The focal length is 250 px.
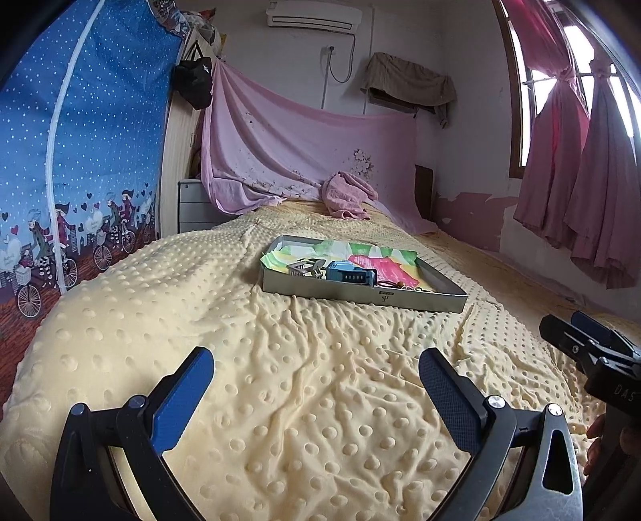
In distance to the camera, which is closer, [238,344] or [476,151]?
[238,344]

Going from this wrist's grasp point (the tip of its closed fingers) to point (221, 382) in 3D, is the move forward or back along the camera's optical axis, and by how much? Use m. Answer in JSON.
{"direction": "forward", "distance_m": 0.046}

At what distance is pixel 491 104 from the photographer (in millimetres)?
1015

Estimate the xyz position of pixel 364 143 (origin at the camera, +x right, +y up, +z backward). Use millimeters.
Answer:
(375, 1061, -1696)

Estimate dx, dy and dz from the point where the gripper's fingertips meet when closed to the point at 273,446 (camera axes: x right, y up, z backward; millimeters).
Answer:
(-31, -86, -17)

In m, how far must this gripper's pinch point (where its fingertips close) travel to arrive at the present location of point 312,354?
0.116

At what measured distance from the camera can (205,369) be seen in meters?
0.098

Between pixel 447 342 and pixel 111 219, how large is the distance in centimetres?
104.8

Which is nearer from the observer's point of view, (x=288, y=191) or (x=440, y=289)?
(x=440, y=289)

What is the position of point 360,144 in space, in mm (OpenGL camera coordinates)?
(339, 1050, -1694)

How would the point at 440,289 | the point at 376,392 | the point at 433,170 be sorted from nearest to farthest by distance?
the point at 376,392 → the point at 440,289 → the point at 433,170

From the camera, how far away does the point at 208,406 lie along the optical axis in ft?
0.508

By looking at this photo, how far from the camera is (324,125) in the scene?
162.3 cm

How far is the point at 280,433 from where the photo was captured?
0.158 m

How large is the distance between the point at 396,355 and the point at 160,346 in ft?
0.764

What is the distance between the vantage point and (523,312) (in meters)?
0.558

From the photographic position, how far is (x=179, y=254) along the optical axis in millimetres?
370

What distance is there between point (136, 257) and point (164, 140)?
1.136 m

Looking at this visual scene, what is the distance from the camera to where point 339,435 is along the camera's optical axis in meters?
0.163

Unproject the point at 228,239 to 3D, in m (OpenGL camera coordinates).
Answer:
(-0.201, 0.093, -0.538)

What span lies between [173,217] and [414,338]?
1.529 m

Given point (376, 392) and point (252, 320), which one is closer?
point (376, 392)

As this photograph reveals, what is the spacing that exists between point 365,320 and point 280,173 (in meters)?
1.436

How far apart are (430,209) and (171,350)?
2133mm

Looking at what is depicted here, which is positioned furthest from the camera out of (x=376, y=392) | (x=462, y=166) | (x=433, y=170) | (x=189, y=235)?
(x=433, y=170)

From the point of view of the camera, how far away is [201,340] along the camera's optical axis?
20.3 cm

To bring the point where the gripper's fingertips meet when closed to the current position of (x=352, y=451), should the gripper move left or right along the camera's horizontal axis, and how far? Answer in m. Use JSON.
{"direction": "right", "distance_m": 0.027}
